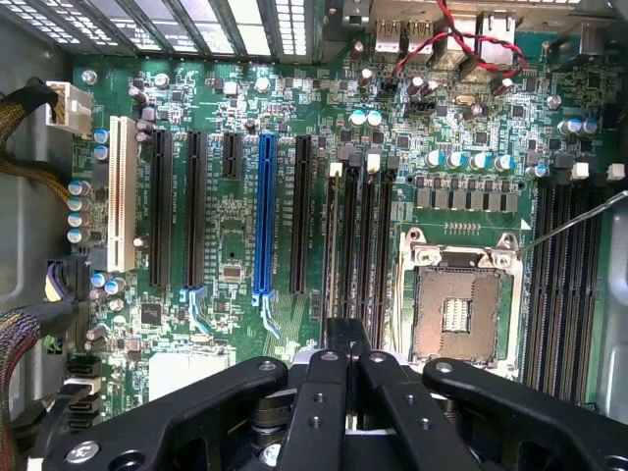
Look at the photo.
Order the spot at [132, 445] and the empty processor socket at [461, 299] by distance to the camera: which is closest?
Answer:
The spot at [132, 445] is closer to the camera.
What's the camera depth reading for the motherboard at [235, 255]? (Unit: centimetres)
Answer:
About 23.0cm from the camera.
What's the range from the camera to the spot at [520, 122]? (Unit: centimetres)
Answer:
I'd estimate 22.6cm.
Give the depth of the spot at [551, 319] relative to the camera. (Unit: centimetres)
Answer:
The spot at [551, 319] sits about 22.6cm away.
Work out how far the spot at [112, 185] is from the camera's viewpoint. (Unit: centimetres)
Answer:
It's about 21.1cm away.
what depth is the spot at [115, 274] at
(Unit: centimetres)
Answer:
About 22.8cm.
